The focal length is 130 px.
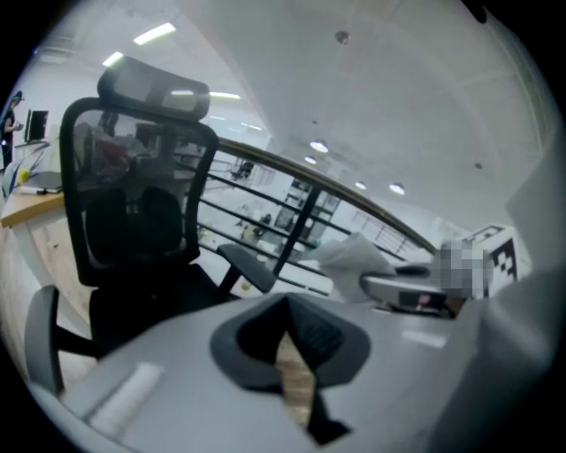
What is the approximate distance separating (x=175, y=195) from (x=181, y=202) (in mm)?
34

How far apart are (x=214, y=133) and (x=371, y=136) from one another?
439.9 cm

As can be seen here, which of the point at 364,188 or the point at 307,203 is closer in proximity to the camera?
the point at 307,203

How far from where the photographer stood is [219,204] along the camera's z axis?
0.826 metres

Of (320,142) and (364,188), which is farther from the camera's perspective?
(364,188)

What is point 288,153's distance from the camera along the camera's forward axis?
5583mm

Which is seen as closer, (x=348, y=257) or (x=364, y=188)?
(x=348, y=257)

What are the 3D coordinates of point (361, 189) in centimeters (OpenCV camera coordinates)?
(359.9, -172.8, 553.1)

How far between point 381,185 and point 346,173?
1.619 m

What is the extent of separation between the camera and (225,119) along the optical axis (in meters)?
3.998

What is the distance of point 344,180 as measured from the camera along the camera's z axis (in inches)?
218.03

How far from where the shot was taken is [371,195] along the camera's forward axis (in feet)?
17.762

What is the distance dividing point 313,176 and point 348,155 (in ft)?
15.966

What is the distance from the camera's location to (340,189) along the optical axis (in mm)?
686

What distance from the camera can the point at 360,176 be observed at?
5046 millimetres

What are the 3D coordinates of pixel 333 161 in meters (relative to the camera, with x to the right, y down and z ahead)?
(2.104, -2.745, 5.035)

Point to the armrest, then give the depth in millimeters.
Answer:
(247, 265), 416 millimeters

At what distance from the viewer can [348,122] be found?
2900mm
